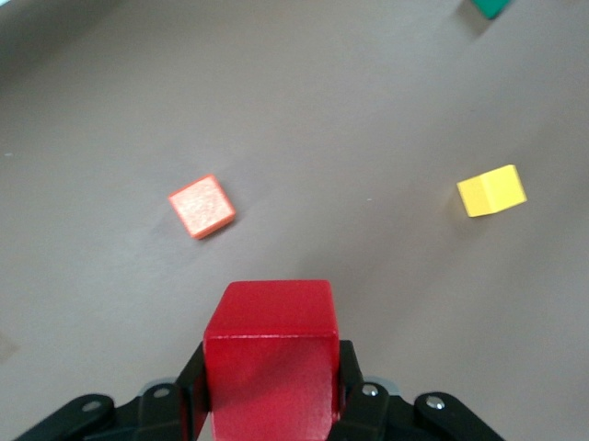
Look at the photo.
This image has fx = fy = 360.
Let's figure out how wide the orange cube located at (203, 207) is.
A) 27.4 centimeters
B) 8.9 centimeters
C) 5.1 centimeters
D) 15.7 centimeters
C) 5.1 centimeters
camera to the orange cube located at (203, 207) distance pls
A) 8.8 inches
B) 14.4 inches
B) 14.4 inches
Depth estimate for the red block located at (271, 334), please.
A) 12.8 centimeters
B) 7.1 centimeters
A) 12.8 centimeters
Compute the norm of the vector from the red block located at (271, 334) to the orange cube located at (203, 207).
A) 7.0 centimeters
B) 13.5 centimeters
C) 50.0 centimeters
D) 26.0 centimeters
D) 26.0 centimeters
